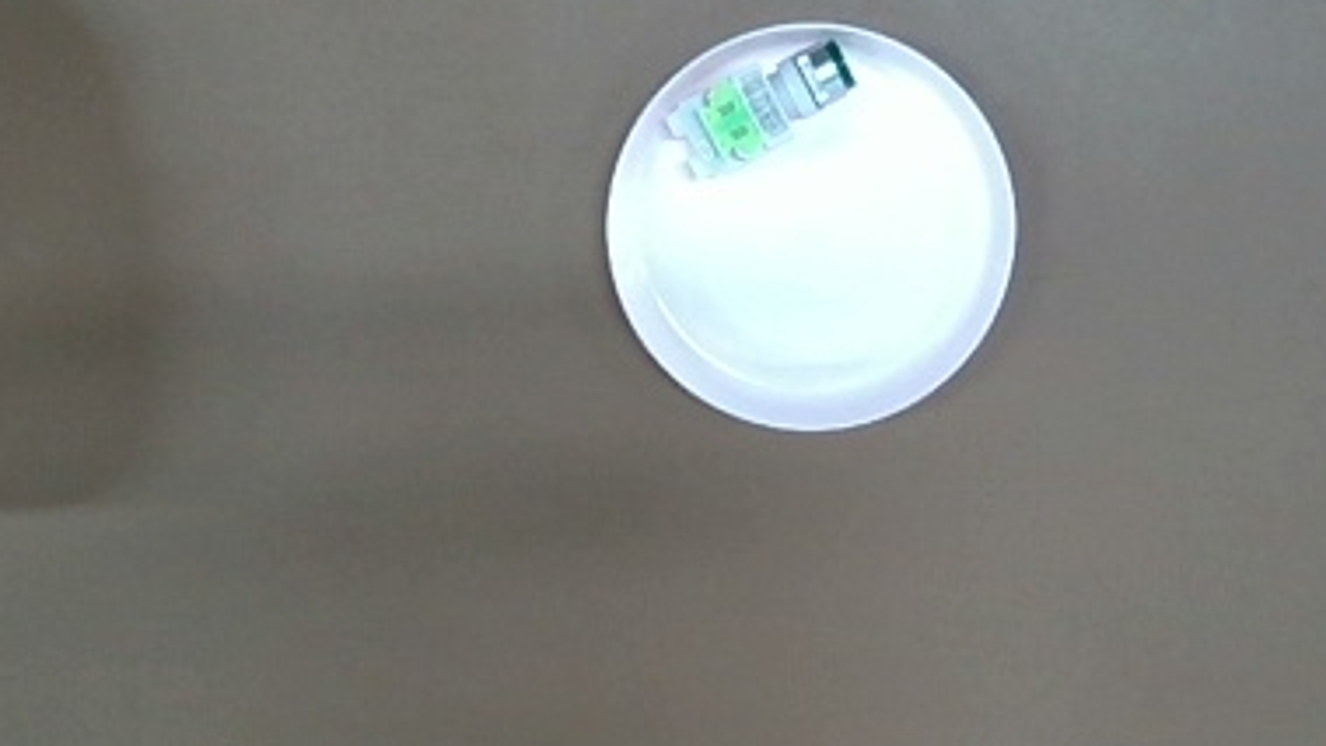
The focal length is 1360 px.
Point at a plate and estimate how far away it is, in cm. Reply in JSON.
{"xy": [813, 285], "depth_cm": 63.1}
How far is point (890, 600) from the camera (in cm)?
65.2
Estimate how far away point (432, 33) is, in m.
0.623
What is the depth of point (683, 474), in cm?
64.7
